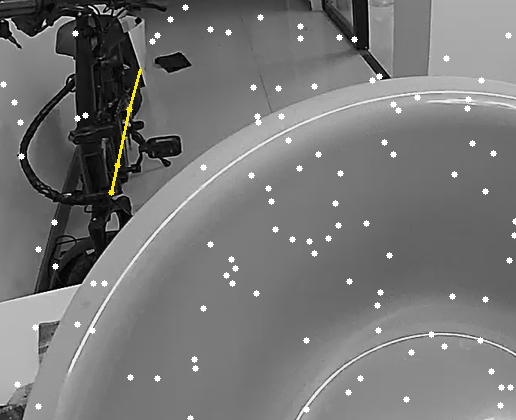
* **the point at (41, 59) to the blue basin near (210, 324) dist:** 68.3in
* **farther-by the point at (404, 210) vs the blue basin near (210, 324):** 1.4in
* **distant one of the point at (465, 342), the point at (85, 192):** the point at (85, 192)
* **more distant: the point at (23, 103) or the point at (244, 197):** the point at (23, 103)
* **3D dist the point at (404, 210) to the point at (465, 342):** 3.3in
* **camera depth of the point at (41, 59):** 62.4in
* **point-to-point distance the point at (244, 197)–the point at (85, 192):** 32.2in
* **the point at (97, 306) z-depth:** 5.1in
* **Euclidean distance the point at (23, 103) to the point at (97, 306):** 58.5in
